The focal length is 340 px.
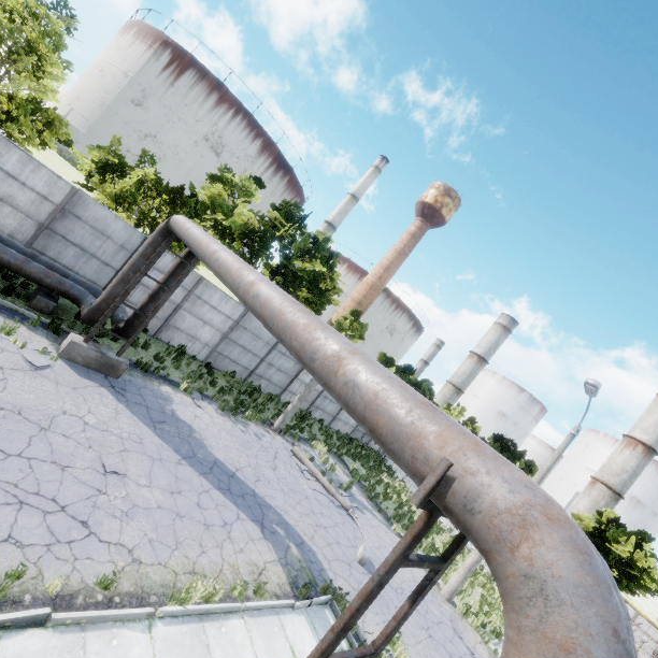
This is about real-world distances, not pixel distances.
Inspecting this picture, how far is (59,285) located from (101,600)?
9.64 metres

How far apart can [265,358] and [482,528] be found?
18713mm

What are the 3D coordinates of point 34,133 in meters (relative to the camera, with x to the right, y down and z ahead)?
(-11.12, -7.37, 12.77)

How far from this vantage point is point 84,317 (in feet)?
34.5

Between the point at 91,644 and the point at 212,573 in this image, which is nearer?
the point at 91,644

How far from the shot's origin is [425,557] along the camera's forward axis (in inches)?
116

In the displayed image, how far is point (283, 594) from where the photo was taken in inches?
316

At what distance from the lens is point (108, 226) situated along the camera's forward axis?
13601 millimetres

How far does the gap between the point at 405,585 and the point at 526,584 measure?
1366cm

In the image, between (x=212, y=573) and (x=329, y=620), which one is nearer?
(x=212, y=573)

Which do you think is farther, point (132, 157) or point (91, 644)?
point (132, 157)

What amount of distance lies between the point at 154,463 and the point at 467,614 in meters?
13.9

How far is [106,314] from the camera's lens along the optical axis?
33.3ft

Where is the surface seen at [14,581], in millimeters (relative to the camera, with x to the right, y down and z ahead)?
(-4024, 3222, 4376)

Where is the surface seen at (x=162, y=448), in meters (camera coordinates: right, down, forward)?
(-4.61, 3.32, 9.49)

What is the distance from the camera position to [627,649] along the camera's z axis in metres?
1.68

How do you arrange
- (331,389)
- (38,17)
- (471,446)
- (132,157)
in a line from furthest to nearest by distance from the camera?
(132,157) > (38,17) > (331,389) > (471,446)

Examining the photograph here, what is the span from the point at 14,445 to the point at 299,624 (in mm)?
6874

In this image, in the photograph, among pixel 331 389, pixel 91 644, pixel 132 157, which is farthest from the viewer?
pixel 132 157

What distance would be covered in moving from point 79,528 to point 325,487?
419 inches

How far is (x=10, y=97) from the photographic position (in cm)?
1296

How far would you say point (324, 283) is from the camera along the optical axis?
20223mm

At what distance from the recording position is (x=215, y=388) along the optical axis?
53.7 feet
